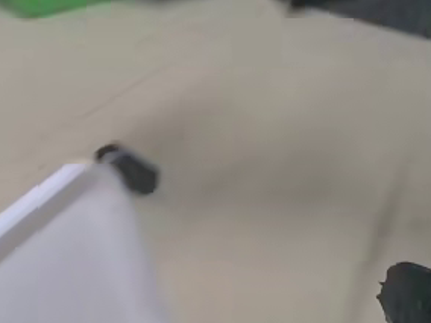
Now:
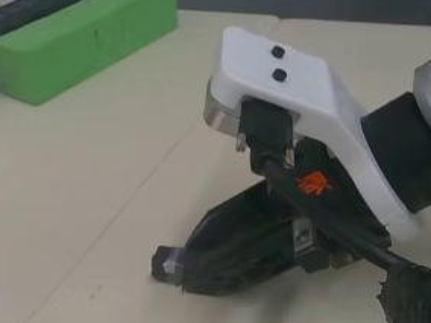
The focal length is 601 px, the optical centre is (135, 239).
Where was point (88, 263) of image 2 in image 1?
[41, 151]
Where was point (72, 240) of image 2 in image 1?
[30, 131]
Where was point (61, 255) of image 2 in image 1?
[18, 141]
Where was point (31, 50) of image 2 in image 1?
out of view
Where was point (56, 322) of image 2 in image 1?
out of view
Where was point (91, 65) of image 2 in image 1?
out of view
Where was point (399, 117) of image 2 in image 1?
moved
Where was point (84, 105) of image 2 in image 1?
[72, 29]
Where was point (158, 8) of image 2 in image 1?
out of view
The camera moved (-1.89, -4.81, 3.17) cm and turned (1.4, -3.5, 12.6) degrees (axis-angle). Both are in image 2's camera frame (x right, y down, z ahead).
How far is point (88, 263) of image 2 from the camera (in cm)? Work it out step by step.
Match in image 1: (41, 151)
Lens distortion: small
Corrected for the turn = (41, 151) rotated by (-1.4, 3.5, -12.6) degrees = (63, 185)
Parallax in y = 185 − 263 = -78 px
Pixels from centre = 185 − 239 = -54 px
Depth = (focal length × move down − pixels from centre × move ahead) / parallax = (601 × (-4.81) − (-54) × 3.17) / (-78) = (-2890.81 − (-171.18)) / (-78) = -2719.63 / (-78) = 34.9 cm
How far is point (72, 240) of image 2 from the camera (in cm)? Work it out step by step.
Match in image 1: (30, 131)
Lens distortion: small
Corrected for the turn = (30, 131) rotated by (-1.4, 3.5, -12.6) degrees = (48, 168)
Parallax in y = 168 − 240 = -72 px
Pixels from centre = 168 − 239 = -71 px
Depth = (focal length × move down − pixels from centre × move ahead) / parallax = (601 × (-4.81) − (-71) × 3.17) / (-72) = (-2890.81 − (-225.07)) / (-72) = -2665.74 / (-72) = 37.0 cm
